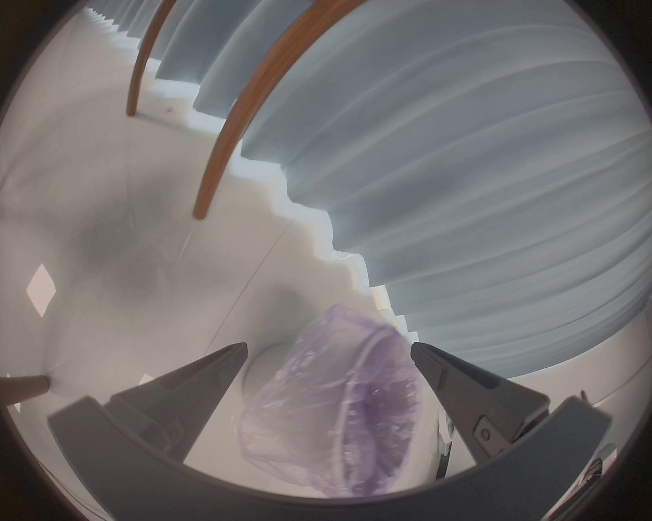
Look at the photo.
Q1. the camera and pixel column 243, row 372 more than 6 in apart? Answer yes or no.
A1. Yes

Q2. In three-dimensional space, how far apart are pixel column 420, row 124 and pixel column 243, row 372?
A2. Around 583 mm

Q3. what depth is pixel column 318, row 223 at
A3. Around 573 mm

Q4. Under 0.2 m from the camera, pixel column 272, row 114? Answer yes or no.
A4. No

